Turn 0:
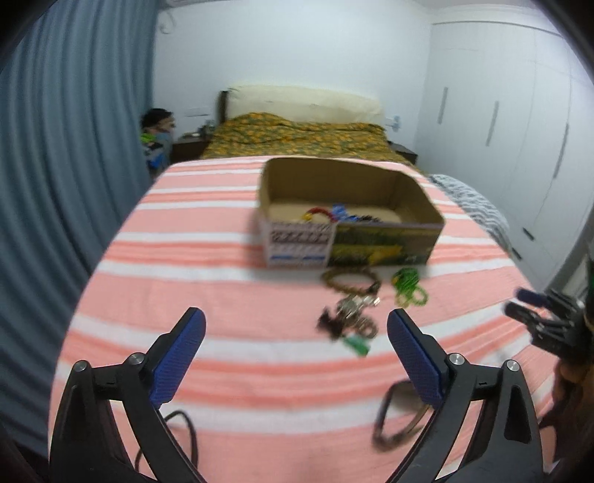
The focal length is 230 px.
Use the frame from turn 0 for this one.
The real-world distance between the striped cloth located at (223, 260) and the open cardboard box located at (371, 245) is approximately 22 cm.
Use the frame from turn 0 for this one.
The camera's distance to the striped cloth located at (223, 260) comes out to 33 cm.
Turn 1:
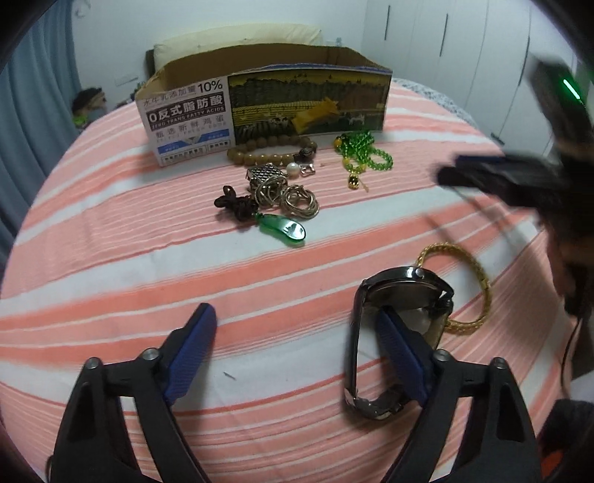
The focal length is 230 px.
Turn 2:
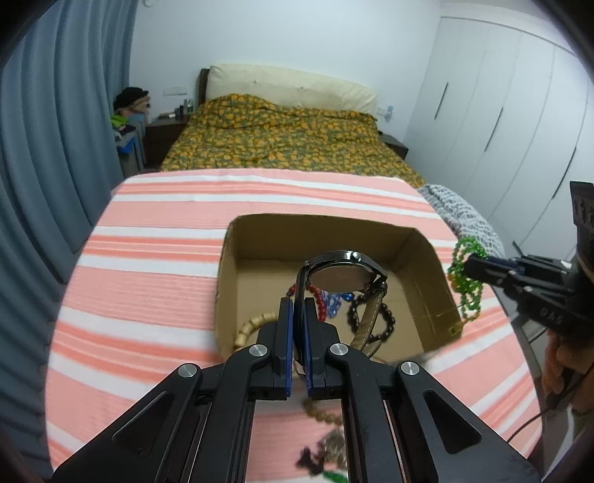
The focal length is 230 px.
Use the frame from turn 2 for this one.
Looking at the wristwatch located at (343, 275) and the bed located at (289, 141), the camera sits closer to the wristwatch.
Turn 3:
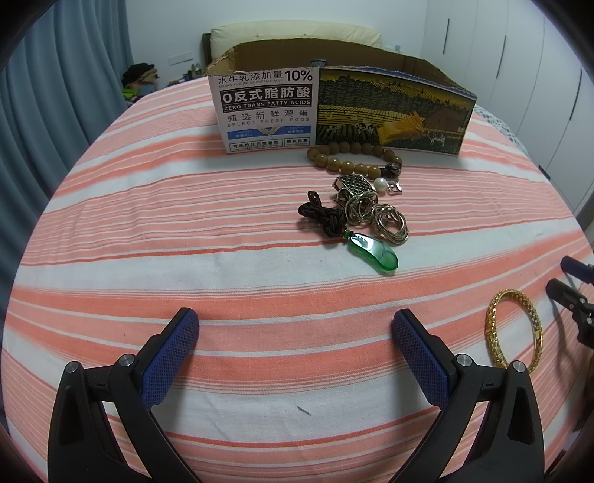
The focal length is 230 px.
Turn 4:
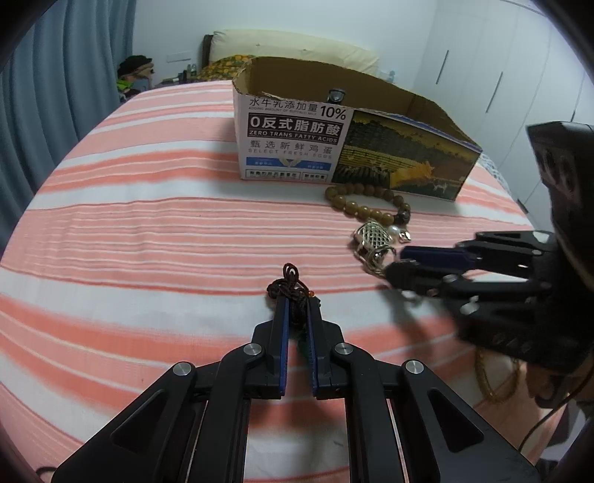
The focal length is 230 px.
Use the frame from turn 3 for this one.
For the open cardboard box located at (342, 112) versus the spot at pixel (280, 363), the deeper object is the open cardboard box located at (342, 112).
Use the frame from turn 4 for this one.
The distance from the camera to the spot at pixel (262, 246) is 16 cm.
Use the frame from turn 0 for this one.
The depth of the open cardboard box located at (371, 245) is 31 cm.
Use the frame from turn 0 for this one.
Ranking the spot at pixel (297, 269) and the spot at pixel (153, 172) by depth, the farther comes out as the spot at pixel (153, 172).
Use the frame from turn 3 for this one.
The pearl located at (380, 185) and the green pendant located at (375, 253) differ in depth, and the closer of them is the green pendant.
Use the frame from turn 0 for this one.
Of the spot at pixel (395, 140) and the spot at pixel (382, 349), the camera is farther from the spot at pixel (395, 140).
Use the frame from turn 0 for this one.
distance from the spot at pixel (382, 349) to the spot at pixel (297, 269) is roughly 16 cm
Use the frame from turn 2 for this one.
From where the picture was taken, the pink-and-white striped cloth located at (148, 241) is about 34 cm away.
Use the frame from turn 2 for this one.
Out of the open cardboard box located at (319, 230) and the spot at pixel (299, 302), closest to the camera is the spot at pixel (299, 302).
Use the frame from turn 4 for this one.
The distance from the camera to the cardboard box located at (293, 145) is 18 cm.
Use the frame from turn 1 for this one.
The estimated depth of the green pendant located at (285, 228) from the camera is 15 cm.
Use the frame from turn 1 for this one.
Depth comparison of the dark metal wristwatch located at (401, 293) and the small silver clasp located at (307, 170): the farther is the small silver clasp.
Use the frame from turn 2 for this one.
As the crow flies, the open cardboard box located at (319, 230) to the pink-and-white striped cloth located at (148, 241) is 29 cm.
